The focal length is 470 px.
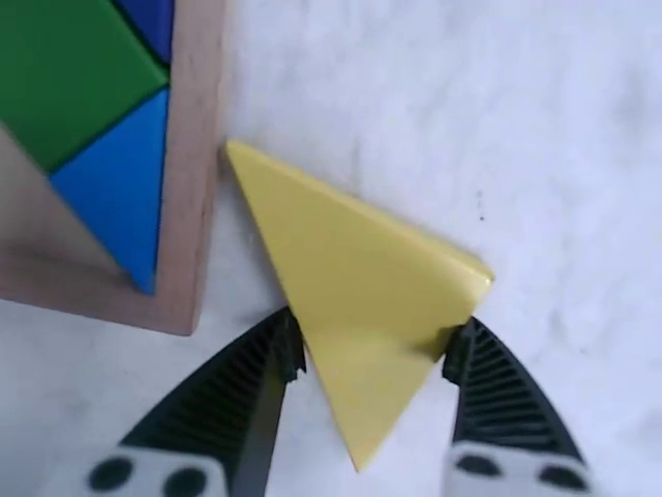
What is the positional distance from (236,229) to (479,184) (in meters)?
0.058

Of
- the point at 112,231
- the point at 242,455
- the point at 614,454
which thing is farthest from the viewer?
the point at 614,454

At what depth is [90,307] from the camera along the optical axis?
0.370 feet

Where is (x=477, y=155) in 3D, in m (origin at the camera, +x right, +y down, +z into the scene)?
(0.030, -0.021, 0.103)

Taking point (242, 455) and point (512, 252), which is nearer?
point (242, 455)

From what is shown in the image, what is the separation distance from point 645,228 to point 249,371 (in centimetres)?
9.5

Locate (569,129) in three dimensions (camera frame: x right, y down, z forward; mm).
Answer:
(49, -25, 100)

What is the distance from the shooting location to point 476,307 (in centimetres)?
11.0

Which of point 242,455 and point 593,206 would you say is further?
point 593,206

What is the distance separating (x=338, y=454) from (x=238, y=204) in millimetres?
80

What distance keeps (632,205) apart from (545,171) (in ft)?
0.072

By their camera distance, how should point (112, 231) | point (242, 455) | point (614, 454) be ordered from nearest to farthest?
point (242, 455) → point (112, 231) → point (614, 454)

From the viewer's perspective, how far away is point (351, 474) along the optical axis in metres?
0.142

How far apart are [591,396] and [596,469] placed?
0.090 feet

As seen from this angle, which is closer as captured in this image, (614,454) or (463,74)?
(463,74)

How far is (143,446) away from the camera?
7.8 centimetres

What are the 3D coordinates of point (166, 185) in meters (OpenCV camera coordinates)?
(-0.038, -0.014, 0.101)

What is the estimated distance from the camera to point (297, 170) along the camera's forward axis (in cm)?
10.3

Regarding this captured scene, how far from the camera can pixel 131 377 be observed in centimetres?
13.2

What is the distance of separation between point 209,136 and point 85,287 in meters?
0.049

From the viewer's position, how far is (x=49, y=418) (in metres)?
0.140

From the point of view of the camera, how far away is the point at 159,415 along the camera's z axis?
3.36 inches

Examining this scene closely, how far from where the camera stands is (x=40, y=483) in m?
0.152
